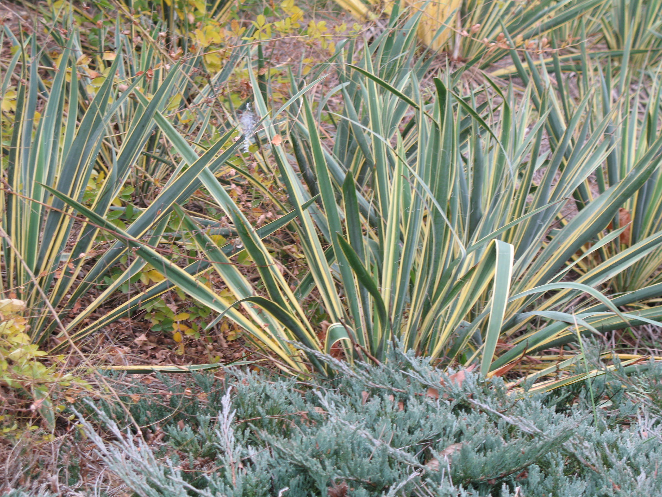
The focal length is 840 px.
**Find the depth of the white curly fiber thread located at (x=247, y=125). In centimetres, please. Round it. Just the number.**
146

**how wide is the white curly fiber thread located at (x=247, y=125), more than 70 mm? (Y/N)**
N

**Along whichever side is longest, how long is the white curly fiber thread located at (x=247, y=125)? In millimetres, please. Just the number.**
90

